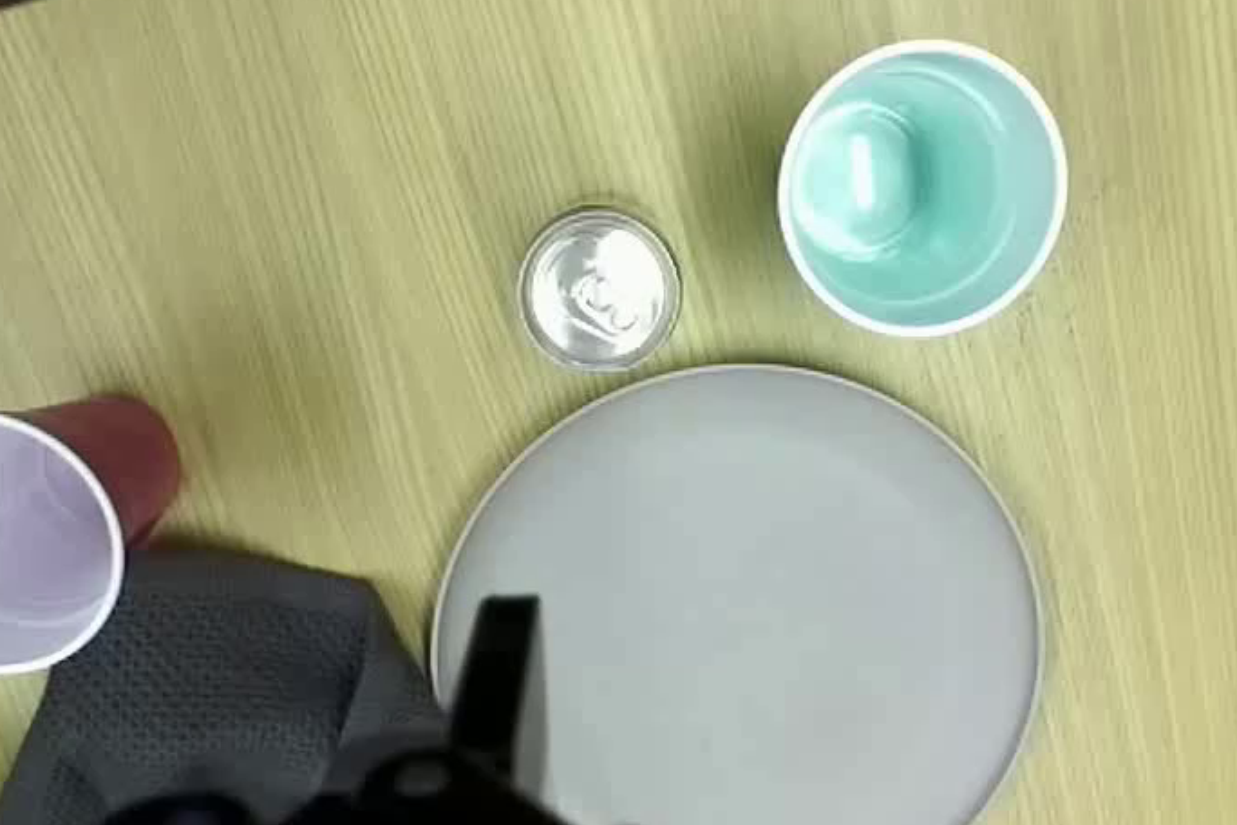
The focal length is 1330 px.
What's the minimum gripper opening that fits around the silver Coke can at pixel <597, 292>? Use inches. 2.2in.
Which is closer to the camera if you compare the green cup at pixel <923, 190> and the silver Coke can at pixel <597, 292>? The silver Coke can.
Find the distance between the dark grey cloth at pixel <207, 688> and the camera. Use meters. 0.550m.
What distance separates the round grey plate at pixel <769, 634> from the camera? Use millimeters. 585mm.
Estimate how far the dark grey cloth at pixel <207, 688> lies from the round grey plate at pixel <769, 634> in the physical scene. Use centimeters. 24.0cm.
